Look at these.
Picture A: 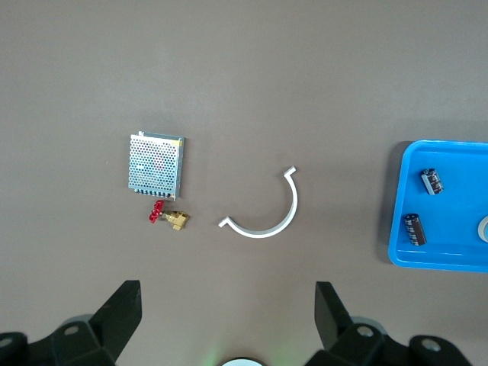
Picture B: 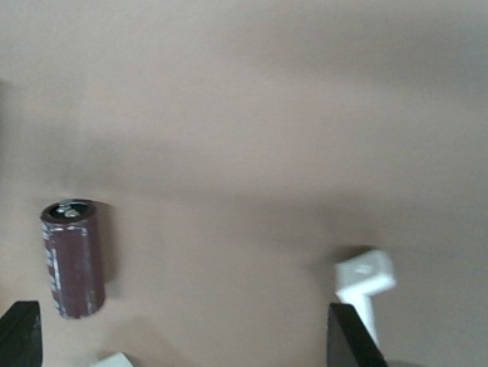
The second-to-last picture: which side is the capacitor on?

right

